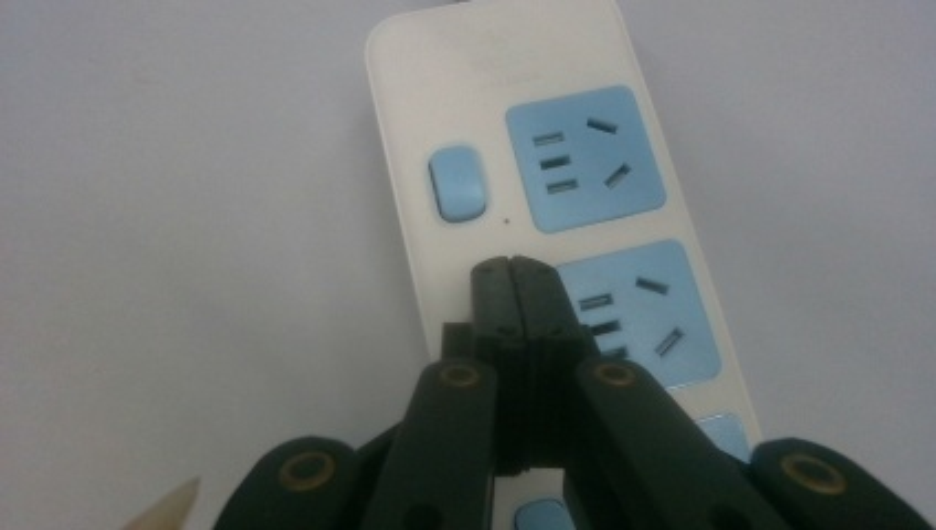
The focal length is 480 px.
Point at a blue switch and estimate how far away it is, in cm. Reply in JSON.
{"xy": [458, 184], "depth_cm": 11.5}
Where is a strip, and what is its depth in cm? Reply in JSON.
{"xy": [497, 109], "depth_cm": 12.0}
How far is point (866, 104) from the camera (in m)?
0.158
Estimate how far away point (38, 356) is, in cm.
13.3
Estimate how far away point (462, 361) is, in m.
0.074
